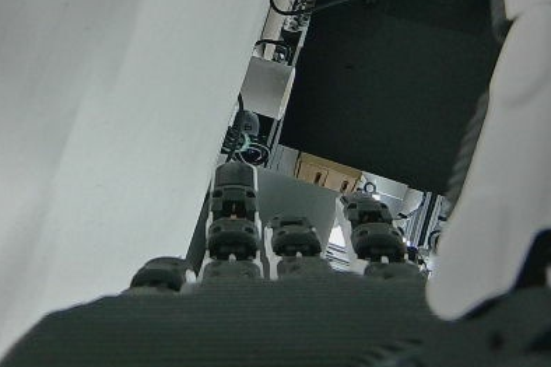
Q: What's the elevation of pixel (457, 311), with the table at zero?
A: 13.3 centimetres
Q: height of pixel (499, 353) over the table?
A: 13.7 centimetres
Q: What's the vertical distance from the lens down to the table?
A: 11.4 centimetres
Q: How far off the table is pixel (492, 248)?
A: 13.5 centimetres
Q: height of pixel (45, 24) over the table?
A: 0.0 centimetres
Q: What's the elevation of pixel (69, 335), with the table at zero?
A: 8.6 centimetres
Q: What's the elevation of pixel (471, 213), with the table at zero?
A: 13.2 centimetres
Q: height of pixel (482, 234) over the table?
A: 13.3 centimetres
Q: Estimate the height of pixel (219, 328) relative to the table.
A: 10.5 centimetres
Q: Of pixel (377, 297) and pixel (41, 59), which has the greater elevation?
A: pixel (377, 297)
